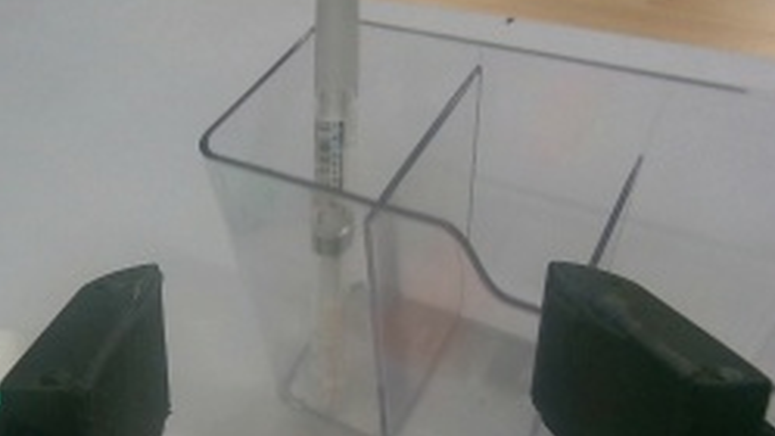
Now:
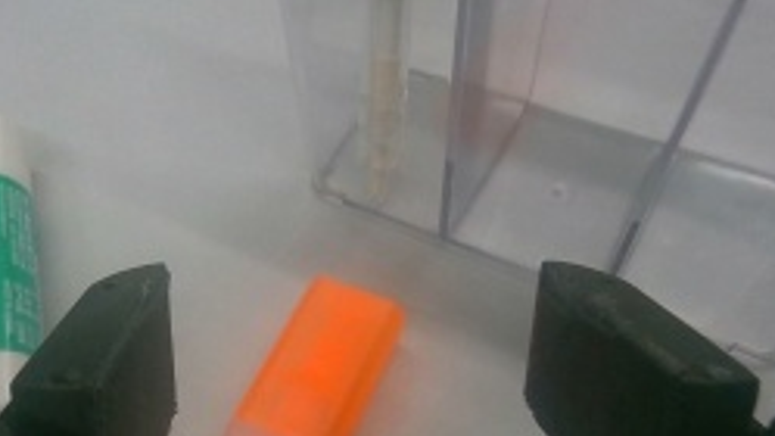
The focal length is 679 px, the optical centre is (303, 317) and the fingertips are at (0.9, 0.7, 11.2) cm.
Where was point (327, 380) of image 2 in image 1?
out of view
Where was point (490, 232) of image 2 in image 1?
out of view
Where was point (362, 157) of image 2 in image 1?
[316, 374]
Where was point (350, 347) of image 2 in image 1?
out of view
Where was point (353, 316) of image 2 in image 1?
out of view
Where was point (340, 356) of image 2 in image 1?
out of view
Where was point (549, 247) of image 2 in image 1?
out of view
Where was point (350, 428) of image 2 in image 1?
out of view
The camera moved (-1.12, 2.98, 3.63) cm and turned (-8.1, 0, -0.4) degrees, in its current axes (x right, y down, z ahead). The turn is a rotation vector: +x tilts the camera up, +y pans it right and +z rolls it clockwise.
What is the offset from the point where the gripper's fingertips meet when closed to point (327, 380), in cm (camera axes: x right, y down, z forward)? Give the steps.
Same point in image 1: out of view, so can't triangulate
Estimated depth ≈ 14.4 cm
Right of the camera = (x - centre x) × depth / focal length = (327 - 303) × 14.4 / 679 = 0.5 cm
Down from the camera = (y - centre y) × depth / focal length = (380 - 317) × 14.4 / 679 = 1.3 cm
From the fingertips = (right, down, depth) - fingertips = (0.5, 1.3, 14.4) - (0.9, 0.7, 11.2) = (-0.4, 0.6, 3.2) cm
Between the fingers? no
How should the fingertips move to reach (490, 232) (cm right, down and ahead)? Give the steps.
Same point in image 1: out of view, so can't triangulate
Estimated depth ≈ 17.6 cm
Right of the camera = (x - centre x) × depth / focal length = (490 - 303) × 17.6 / 679 = 4.8 cm
Down from the camera = (y - centre y) × depth / focal length = (232 - 317) × 17.6 / 679 = -2.2 cm
From the fingertips = (right, down, depth) - fingertips = (4.8, -2.2, 17.6) - (0.9, 0.7, 11.2) = (3.9, -2.9, 6.4) cm
Between the fingers? no
